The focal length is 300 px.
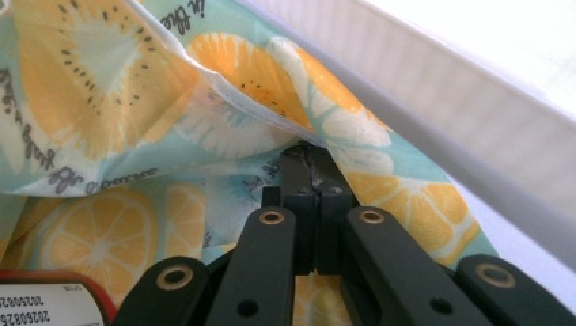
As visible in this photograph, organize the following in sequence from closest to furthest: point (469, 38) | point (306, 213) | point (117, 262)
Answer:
point (306, 213), point (117, 262), point (469, 38)

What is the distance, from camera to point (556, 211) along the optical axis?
0.307 ft

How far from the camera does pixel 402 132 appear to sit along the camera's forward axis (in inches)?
4.58

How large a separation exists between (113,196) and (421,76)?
11.7 cm

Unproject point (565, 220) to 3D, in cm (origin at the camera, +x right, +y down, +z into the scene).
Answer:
(8.9, 1.9, 9.4)

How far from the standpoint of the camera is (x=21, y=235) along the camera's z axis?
11.7 cm

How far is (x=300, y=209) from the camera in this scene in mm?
77

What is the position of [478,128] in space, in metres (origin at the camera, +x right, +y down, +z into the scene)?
(0.062, -0.011, 0.094)

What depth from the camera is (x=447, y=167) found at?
0.108 metres

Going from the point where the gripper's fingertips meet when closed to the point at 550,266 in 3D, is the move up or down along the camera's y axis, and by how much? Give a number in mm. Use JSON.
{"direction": "down", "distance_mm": 26}

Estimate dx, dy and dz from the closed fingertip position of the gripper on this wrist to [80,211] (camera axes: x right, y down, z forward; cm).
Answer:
(-8.9, 1.2, 0.1)

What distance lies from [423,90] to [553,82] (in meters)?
0.057

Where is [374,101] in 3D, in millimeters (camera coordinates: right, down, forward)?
(36, -26, 123)

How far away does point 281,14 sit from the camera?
0.137m

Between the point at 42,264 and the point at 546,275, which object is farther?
the point at 42,264

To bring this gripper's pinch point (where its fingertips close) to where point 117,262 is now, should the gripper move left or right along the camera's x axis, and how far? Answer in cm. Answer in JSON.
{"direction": "left", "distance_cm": 6.5}

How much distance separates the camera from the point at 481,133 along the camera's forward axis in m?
0.095

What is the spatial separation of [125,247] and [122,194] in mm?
20

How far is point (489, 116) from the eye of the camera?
8.8 cm

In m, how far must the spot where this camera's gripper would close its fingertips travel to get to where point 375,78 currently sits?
0.048

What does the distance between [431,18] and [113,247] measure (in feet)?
0.546

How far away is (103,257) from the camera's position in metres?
0.110

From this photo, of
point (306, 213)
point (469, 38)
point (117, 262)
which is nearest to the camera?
point (306, 213)

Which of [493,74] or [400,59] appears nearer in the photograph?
[493,74]

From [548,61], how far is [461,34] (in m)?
0.034

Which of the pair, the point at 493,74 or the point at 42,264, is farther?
the point at 42,264

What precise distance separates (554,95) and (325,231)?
106 mm
